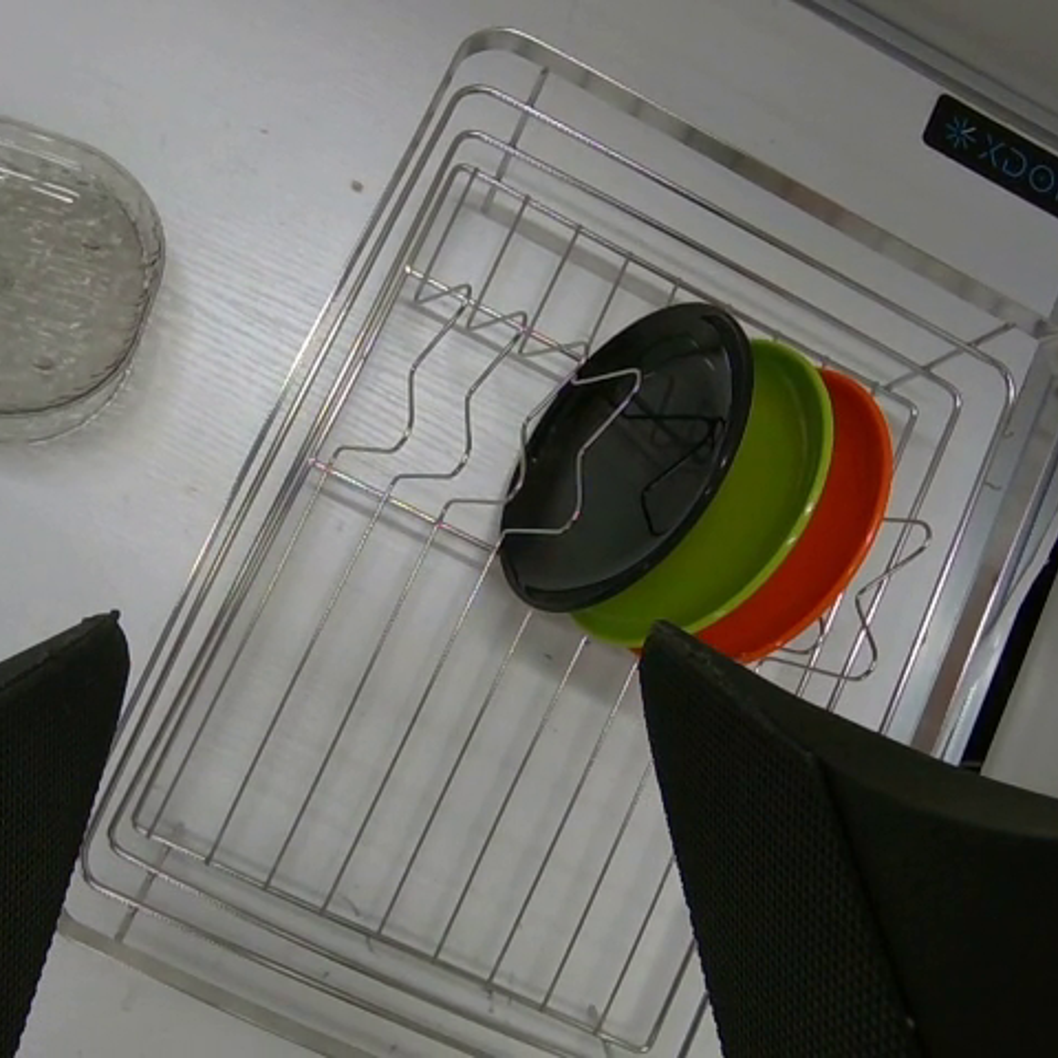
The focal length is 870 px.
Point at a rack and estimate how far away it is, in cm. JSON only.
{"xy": [384, 783], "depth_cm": 43.8}
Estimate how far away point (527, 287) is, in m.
0.46
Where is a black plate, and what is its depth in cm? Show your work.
Pixel: (660, 457)
Edge pixels: (523, 595), (730, 319)
Apparent span = √((730 − 523)² + (595 − 319)²) = 345 px
Physical span ≈ 14.5 cm
Depth = focal length × physical span / apparent span = 870 × 14.5 / 345 = 36.6 cm
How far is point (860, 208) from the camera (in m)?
0.48
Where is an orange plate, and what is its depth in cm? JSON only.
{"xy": [840, 534], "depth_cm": 32.5}
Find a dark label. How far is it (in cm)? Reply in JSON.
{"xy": [962, 133], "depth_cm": 49.3}
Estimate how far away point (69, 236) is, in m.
0.43
